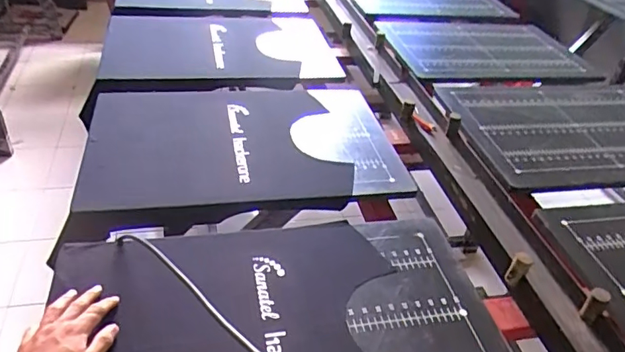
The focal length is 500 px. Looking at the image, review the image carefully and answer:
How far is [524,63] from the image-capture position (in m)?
1.524

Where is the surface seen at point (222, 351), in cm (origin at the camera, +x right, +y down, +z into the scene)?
(-11.2, 21.7, 62.6)

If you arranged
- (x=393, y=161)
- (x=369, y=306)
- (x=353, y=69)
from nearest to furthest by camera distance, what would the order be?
(x=369, y=306) → (x=393, y=161) → (x=353, y=69)

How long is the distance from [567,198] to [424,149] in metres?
0.327

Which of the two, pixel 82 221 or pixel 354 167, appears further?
pixel 354 167

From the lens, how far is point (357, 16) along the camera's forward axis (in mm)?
1692

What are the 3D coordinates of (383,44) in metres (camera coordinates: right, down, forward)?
(0.195, -0.365, 1.395)

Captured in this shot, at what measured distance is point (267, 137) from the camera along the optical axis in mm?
1046

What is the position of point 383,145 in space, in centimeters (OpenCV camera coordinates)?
(15.0, -6.5, 106.4)

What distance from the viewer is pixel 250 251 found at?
0.788 m

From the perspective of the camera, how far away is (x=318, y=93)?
1.223 m

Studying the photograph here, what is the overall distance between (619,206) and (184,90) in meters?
0.955

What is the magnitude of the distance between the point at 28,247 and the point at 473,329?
6.227 feet

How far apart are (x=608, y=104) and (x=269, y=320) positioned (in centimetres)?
111.0

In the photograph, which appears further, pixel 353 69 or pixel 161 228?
pixel 353 69

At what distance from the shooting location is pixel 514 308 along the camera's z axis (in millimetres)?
761

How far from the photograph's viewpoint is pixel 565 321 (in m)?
0.725

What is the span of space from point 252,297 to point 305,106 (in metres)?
0.539

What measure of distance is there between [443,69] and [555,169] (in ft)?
1.668

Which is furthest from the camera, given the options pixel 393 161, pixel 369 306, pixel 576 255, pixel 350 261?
pixel 393 161

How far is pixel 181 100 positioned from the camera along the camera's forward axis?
1195 mm

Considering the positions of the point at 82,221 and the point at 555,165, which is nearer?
the point at 82,221

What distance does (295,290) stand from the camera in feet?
2.400
